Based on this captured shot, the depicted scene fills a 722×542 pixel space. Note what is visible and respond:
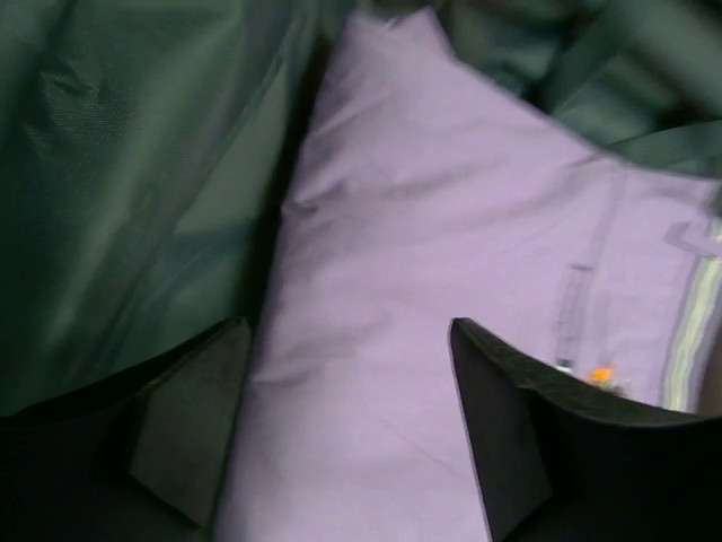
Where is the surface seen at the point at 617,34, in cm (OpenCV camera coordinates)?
(14.5, -13.8, 24.9)

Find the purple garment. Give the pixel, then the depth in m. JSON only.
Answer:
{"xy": [451, 248], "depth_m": 0.239}

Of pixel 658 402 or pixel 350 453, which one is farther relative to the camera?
pixel 658 402

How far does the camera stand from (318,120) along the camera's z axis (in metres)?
0.222

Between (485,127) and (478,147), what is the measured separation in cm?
1.2

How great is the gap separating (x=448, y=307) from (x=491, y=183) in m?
0.073

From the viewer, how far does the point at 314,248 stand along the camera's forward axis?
0.716ft

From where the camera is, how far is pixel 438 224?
0.773ft

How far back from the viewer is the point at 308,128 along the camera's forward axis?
22.5 cm

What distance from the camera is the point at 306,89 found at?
22.8 centimetres

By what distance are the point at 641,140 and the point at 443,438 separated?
228 mm

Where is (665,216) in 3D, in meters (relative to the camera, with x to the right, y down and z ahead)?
(0.195, -0.040, 0.283)

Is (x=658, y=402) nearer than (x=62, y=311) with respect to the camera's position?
No

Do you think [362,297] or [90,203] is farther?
[362,297]

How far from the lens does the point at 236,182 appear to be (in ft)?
0.715

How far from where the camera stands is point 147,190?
0.534 feet

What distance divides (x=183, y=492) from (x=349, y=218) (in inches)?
5.86

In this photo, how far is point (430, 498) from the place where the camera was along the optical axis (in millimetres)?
230
